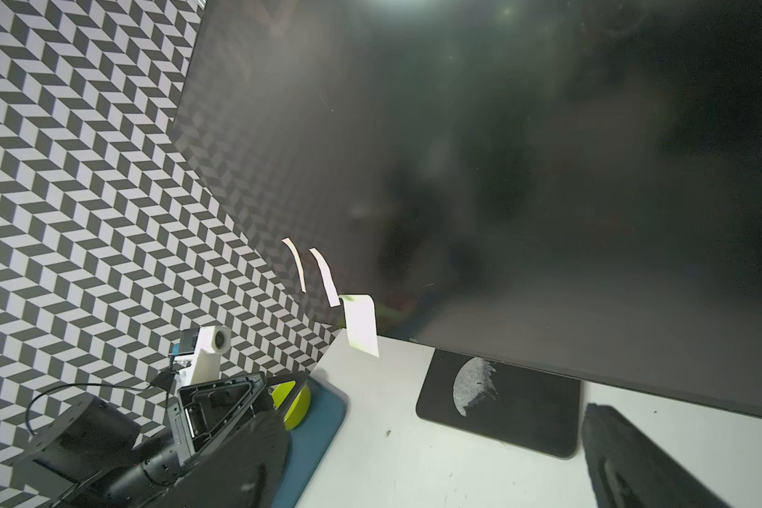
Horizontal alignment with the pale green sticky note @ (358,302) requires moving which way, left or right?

Left.

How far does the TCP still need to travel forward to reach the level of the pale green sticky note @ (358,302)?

23 centimeters.

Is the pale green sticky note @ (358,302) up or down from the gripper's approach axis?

Down.

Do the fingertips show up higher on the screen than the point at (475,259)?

No.

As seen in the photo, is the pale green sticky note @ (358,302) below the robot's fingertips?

No.

